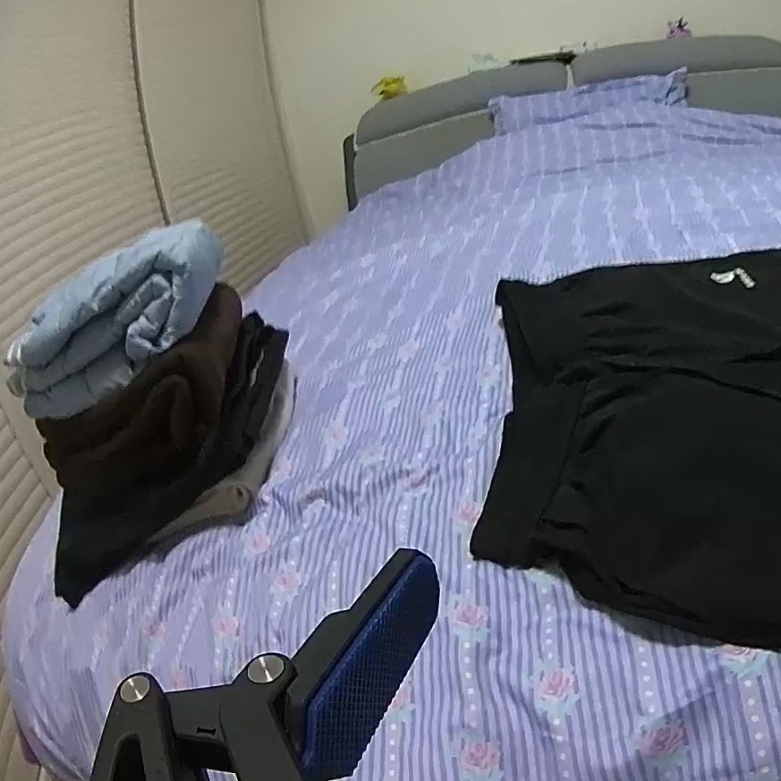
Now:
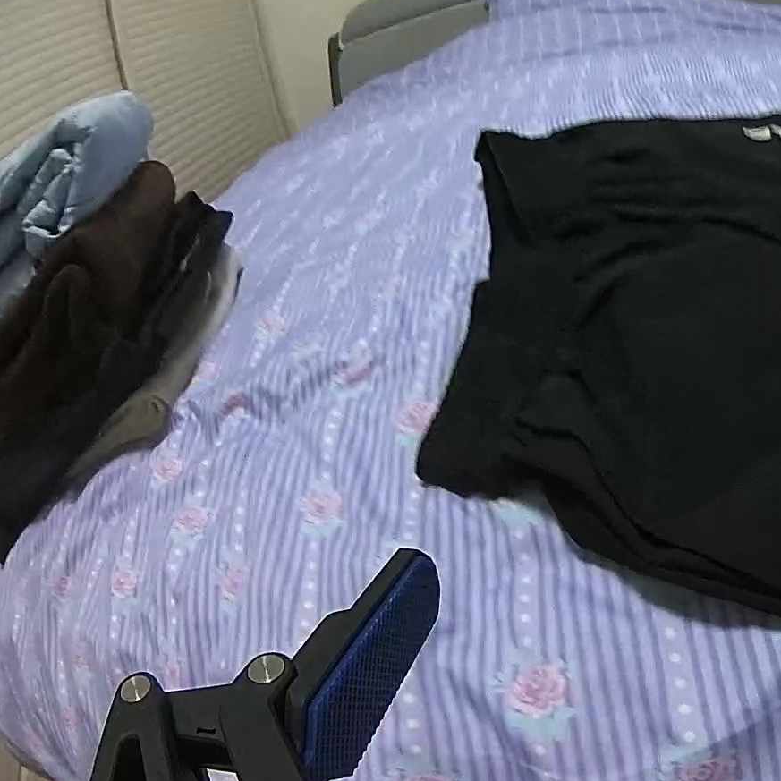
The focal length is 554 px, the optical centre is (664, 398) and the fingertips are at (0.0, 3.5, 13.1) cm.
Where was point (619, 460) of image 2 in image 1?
[608, 542]
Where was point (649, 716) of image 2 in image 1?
[626, 698]
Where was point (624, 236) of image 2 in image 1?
[612, 382]
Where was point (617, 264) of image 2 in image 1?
[607, 406]
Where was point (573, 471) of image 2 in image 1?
[579, 549]
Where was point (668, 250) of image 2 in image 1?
[643, 395]
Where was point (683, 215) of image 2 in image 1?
[655, 364]
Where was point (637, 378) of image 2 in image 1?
[620, 489]
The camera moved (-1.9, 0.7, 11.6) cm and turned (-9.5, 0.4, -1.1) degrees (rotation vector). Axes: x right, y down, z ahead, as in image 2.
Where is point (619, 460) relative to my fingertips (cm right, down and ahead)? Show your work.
Match in image 1: (608, 542)
Lens distortion: too large to triangulate
Estimated depth: about 20.5 cm
Right of the camera = (x - centre x) * depth / focal length = (619 - 664) * 20.5 / 554 = -1.7 cm
Down from the camera = (y - centre y) * depth / focal length = (460 - 398) * 20.5 / 554 = 2.3 cm
Offset = (right, down, depth) - fingertips = (-1.7, 2.3, 20.5) - (0.0, 3.5, 13.1) = (-1.7, -1.2, 7.4) cm
Between the fingers? no
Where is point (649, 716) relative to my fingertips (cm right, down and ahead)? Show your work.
Match in image 1: (626, 698)
Lens distortion: too large to triangulate
Estimated depth: about 15.8 cm
Right of the camera: about -0.5 cm
Down from the camera: about 10.3 cm
Offset = (right, down, depth) - fingertips = (-0.5, 10.3, 15.8) - (0.0, 3.5, 13.1) = (-0.5, 6.8, 2.7) cm
Between the fingers? no
